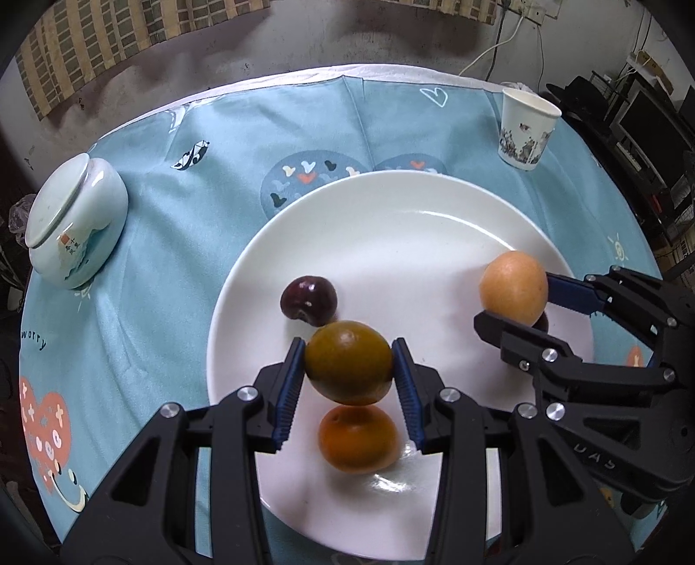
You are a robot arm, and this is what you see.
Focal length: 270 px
> When you look at this picture and think about how far things are from the camera, which would you say is nearer, the cherry located at (308, 300) or the green-brown fruit located at (347, 367)?
A) the green-brown fruit
B) the cherry
A
> The cherry located at (308, 300) and the plate located at (391, 226): distance?
A) 82 mm
B) 230 mm
C) 137 mm
A
> Give me the range from the camera to the point at (340, 300).
A) 92 mm
B) 50 mm
C) 27 mm
D) 168 mm
D
> Estimate the camera's range to the plate located at (391, 226).
A) 186 mm
B) 389 mm
A
> closest to cam between the point at (346, 140) and the point at (366, 187)?
A) the point at (346, 140)
B) the point at (366, 187)
B
> What's the spatial distance between the point at (278, 254) and the green-brown fruit located at (347, 367)?
A) 57 mm
B) 37 mm
C) 89 mm
C
> What's the camera depth reading for the point at (278, 254)?
A) 161 mm
B) 316 mm
C) 82 mm
A
